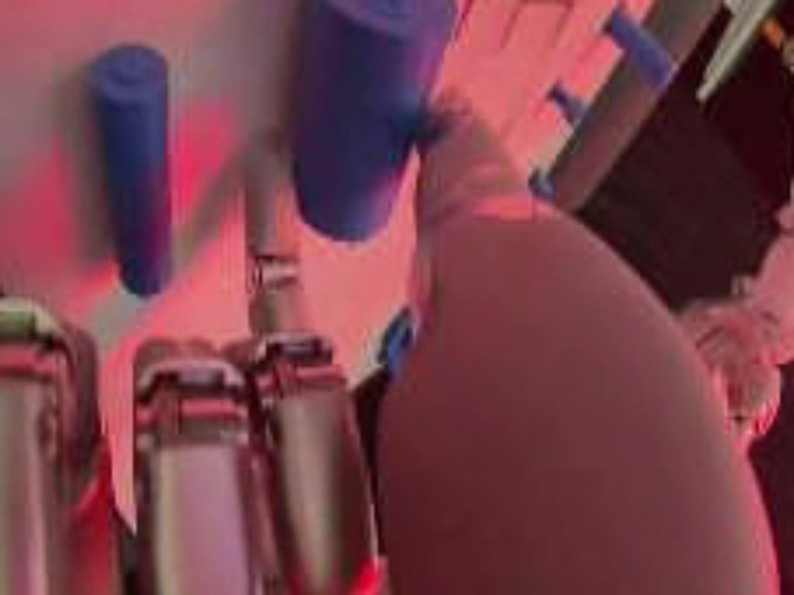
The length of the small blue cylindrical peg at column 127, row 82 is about 4.7 cm.
